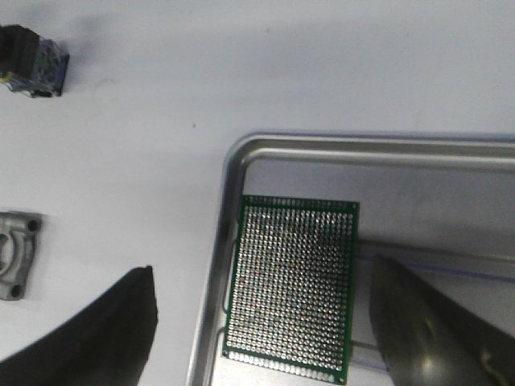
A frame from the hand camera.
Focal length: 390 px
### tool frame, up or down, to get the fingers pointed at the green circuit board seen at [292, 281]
Down

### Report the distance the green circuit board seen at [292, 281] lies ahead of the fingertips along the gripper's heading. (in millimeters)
56mm

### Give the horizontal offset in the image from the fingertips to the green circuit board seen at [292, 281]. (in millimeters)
Right by 15mm

